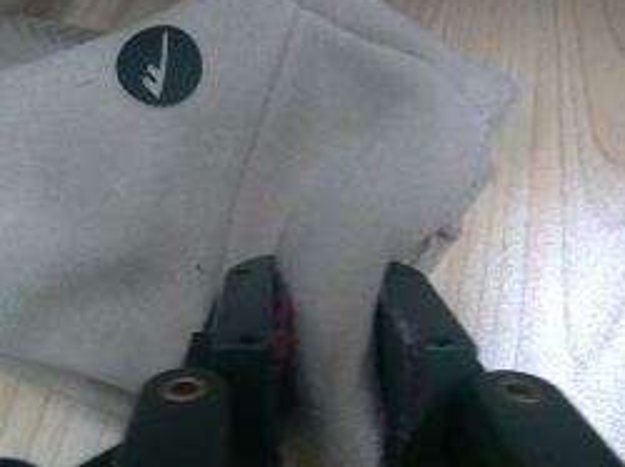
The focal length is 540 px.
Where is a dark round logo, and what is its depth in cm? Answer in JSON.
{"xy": [158, 63], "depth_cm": 9.1}
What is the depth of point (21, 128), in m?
0.091
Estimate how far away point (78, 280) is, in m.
0.095
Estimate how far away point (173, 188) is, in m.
0.095
